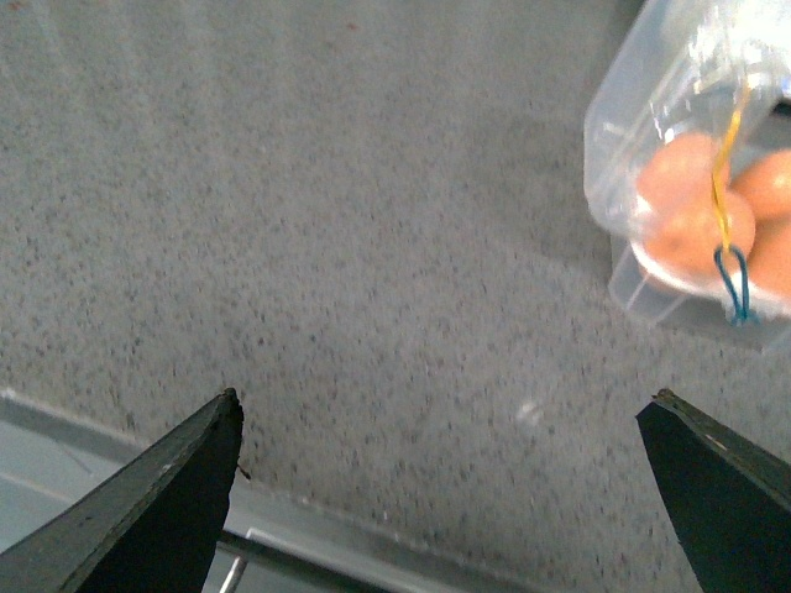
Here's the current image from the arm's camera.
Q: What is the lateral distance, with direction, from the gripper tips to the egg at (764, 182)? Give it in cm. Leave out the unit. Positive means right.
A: 16.1
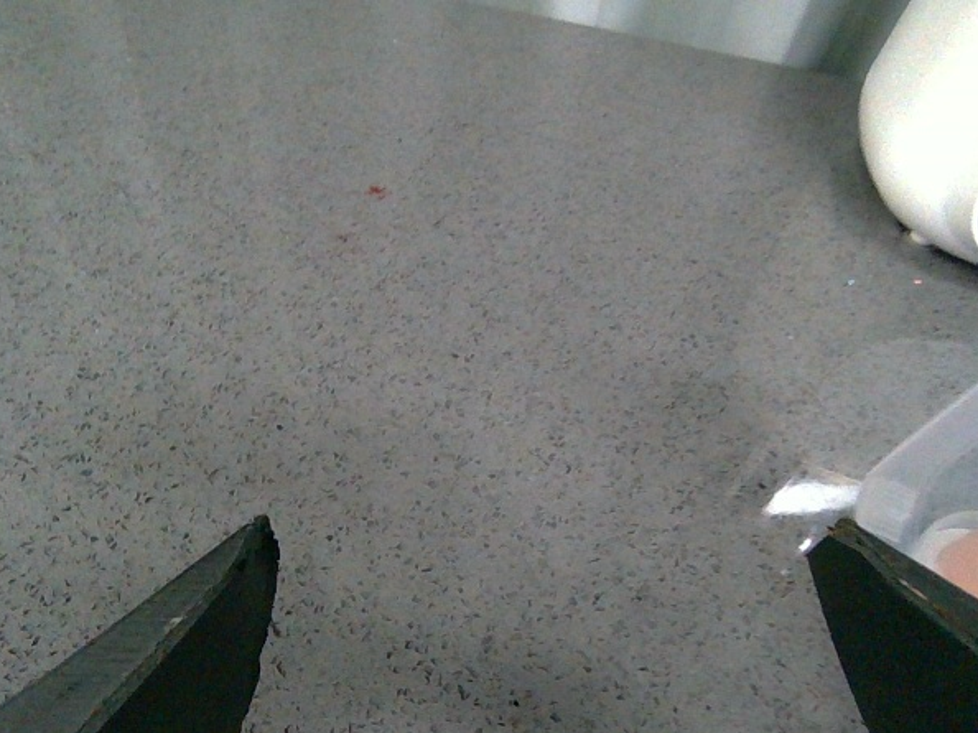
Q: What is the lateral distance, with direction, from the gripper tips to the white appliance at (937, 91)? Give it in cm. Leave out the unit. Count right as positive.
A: 20.8
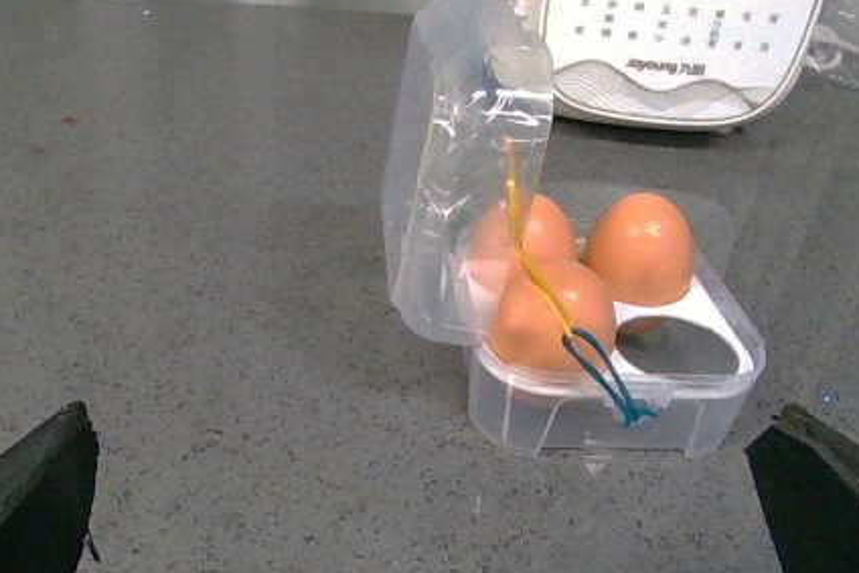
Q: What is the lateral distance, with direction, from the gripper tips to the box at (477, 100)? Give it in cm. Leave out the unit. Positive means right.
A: 2.6
